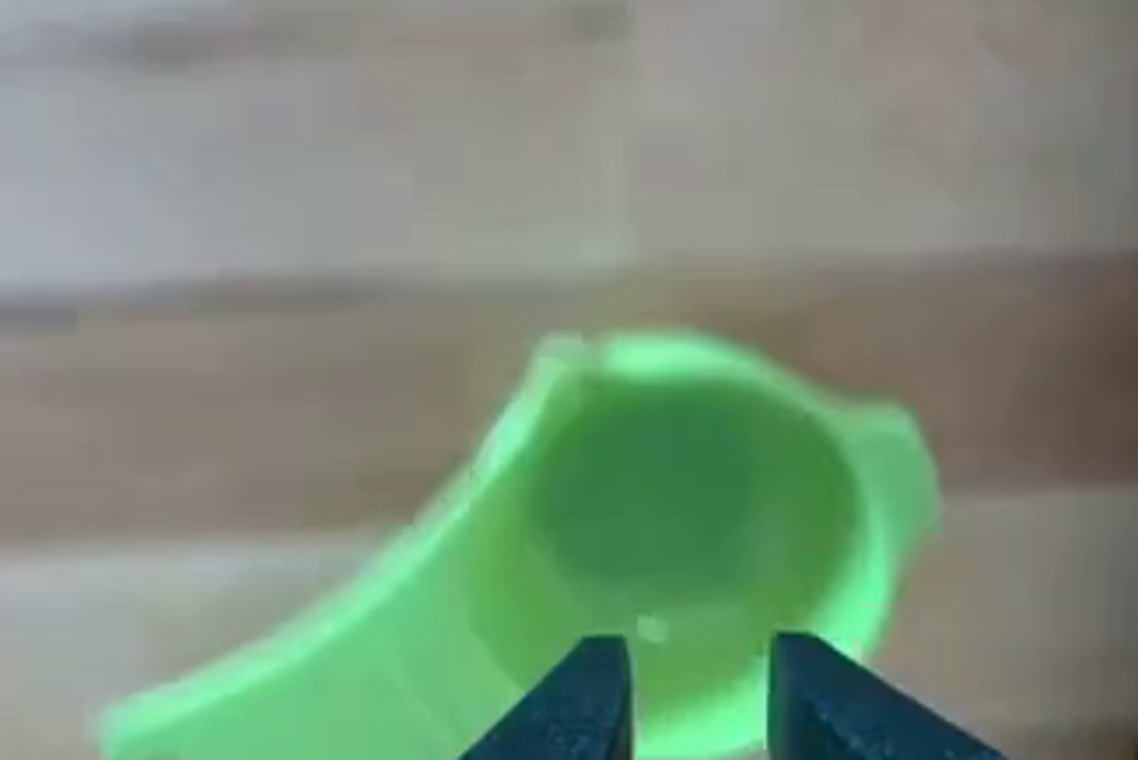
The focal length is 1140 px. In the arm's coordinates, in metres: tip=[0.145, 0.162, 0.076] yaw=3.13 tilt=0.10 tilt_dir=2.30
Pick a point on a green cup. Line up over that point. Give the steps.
Green cup: at (688, 513)
Where the gripper would land: (641, 419)
Error right in the image ≈ 0.008 m
Error up in the image ≈ -0.018 m
Image right, in the arm's axes = (cos(yaw), sin(yaw)) = (cos(3.13), sin(3.13)) = (-1.000, 0.012)
Image up, in the arm's axes = (-sin(yaw), cos(yaw)) = (-0.012, -1.000)
Move = error right · image right + error up · image up = 0.008 · (-1.000, 0.012) + (-0.018) · (-0.012, -1.000) = (-0.008, 0.018) m
New position = tip + move = (0.145, 0.162) + (-0.008, 0.018) = (0.137, 0.180) m
Length of the move = √((-0.008)² + 0.018²) = 0.01970 m
Already lined up (within 0.02 m)? 0.01970 < 0.02, so yes
